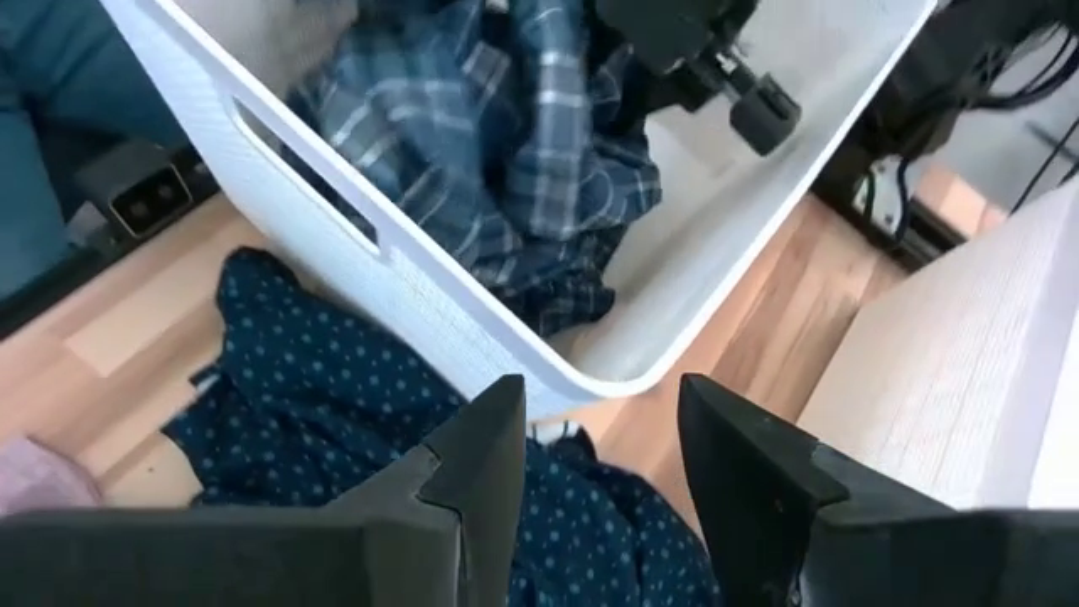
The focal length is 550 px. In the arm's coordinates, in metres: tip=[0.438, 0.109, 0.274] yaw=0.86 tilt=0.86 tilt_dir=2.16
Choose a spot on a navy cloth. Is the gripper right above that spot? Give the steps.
Navy cloth: pixel (324, 398)
Going straight down, the gripper lands at: (438, 519)
Error right in the image ≈ -0.072 m
Error up in the image ≈ 0.055 m
Image right, in the arm's axes = (cos(yaw), sin(yaw)) = (cos(0.86), sin(0.86)) = (0.652, 0.758)
Image up, in the arm's axes = (-sin(yaw), cos(yaw)) = (-0.758, 0.652)
Move = error right × image right + error up × image up = -0.072 × (0.652, 0.758) + 0.055 × (-0.758, 0.652) = (-0.089, -0.019) m
Goal = tip + move = (0.438, 0.109) + (-0.089, -0.019) = (0.349, 0.090) m
Distance to move = √((-0.089)² + (-0.019)²) = 0.091 m
Lined up (within 0.02 m)? 0.091 ≥ 0.02, so no
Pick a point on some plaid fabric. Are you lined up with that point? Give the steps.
Plaid fabric: pixel (456, 100)
Going straight down, the gripper lands at: (438, 519)
Error right in the image ≈ -0.028 m (measured parallel to the ground, though from here the point appears right of the landing spot)
Error up in the image ≈ 0.161 m
Image right, in the arm's axes = (cos(yaw), sin(yaw)) = (cos(0.86), sin(0.86)) = (0.652, 0.758)
Image up, in the arm's axes = (-sin(yaw), cos(yaw)) = (-0.758, 0.652)
Move = error right × image right + error up × image up = -0.028 × (0.652, 0.758) + 0.161 × (-0.758, 0.652) = (-0.140, 0.084) m
Goal = tip + move = (0.438, 0.109) + (-0.140, 0.084) = (0.298, 0.193) m
Distance to move = √((-0.140)² + 0.084²) = 0.163 m
Lined up (within 0.02 m)? 0.163 ≥ 0.02, so no
